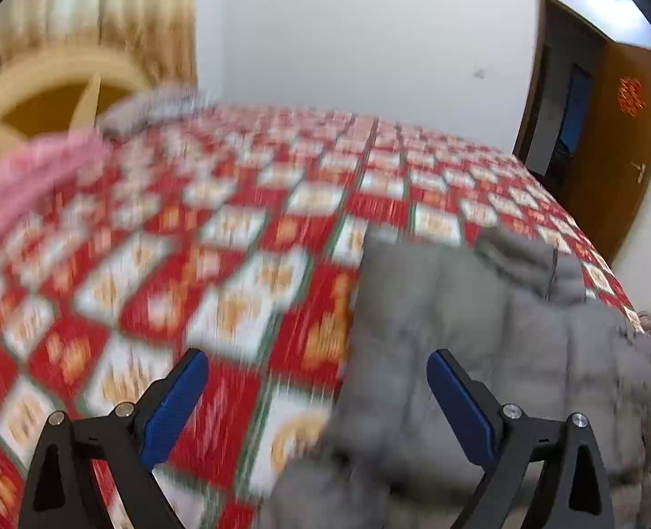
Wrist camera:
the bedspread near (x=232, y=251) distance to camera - 30.5 cm.
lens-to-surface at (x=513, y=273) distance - 25.4 cm.
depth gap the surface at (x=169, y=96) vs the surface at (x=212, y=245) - 65.2 cm.
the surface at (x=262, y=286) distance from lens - 26.7 cm.
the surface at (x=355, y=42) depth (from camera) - 145.4 cm.
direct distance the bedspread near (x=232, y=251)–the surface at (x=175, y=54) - 167.7 cm.
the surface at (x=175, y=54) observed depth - 112.1 cm.
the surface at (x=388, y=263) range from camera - 26.6 cm.
